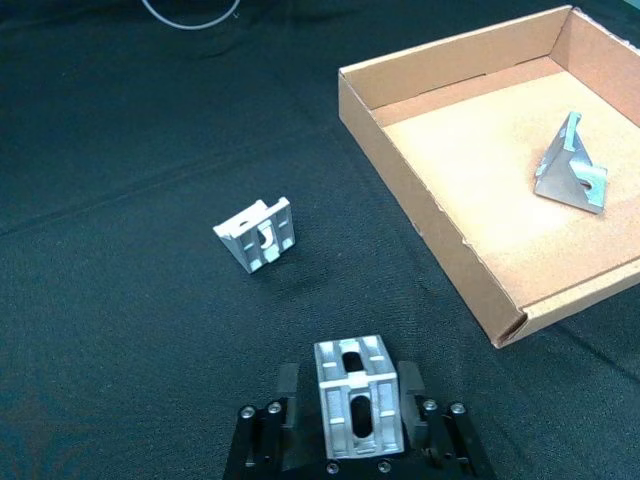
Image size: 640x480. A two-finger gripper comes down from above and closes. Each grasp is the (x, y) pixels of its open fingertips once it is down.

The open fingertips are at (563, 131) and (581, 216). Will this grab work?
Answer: Yes

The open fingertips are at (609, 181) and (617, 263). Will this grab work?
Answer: No

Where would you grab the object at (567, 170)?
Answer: [[532, 201], [590, 138]]

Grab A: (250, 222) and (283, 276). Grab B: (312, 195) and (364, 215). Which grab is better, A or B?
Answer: A

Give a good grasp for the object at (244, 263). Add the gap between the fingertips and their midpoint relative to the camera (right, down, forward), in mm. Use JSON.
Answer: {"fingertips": [[246, 217], [289, 280]], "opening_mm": 50, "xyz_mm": [-30, 4, 226]}

